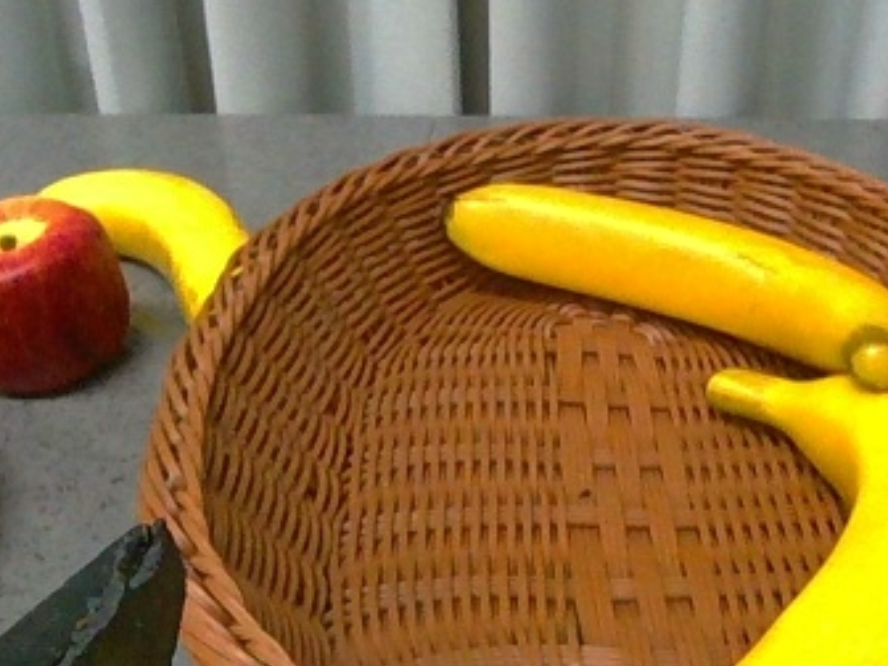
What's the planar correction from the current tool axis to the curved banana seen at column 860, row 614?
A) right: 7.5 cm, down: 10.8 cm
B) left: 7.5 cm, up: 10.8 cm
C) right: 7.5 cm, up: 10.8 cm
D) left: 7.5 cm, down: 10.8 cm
A) right: 7.5 cm, down: 10.8 cm
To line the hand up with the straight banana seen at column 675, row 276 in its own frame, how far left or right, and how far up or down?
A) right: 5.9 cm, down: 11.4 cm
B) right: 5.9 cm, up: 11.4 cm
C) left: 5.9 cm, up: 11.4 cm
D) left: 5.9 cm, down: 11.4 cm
A) right: 5.9 cm, down: 11.4 cm
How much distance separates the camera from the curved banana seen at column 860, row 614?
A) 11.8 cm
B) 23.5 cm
B) 23.5 cm
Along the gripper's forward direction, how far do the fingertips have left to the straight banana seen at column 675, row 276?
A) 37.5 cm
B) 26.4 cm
B) 26.4 cm
